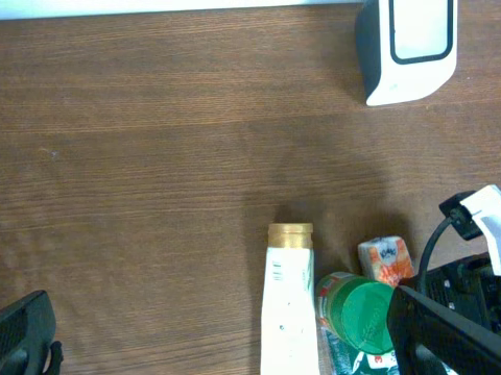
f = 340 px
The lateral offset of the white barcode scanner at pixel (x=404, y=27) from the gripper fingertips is 19.2 centimetres to the right.
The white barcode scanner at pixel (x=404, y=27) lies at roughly 35.7 centimetres from the camera.
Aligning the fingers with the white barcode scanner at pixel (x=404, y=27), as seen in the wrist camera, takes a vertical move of 6.9 centimetres up.
